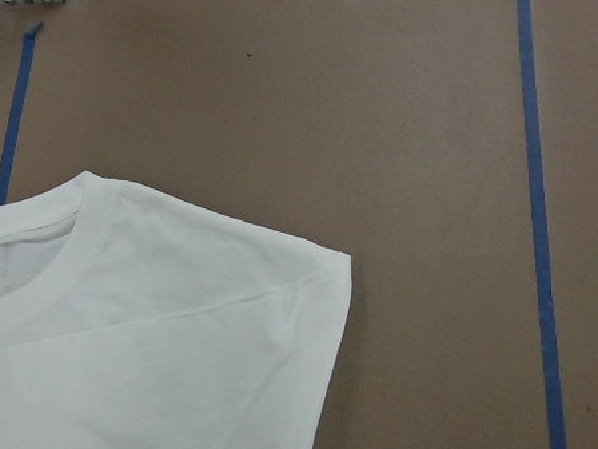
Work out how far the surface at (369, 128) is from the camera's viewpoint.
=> Its depth is about 470 mm.
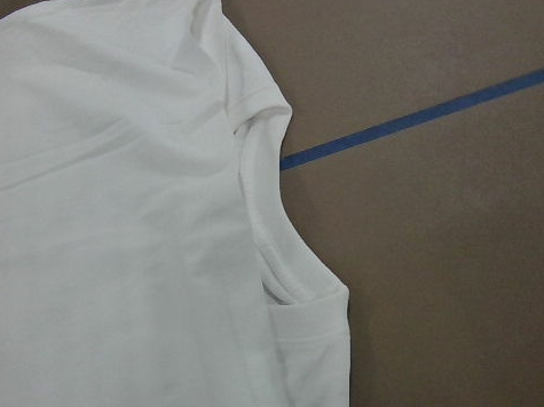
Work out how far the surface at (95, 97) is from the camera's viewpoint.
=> Its depth is about 446 mm.
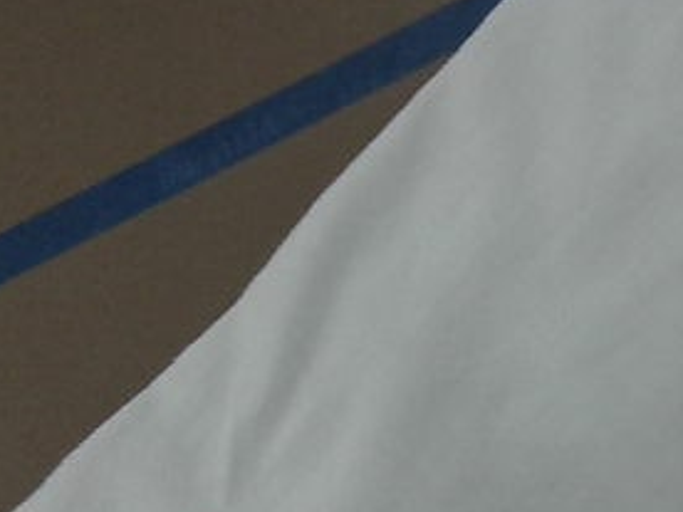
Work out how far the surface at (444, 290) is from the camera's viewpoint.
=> Its depth is about 198 mm.
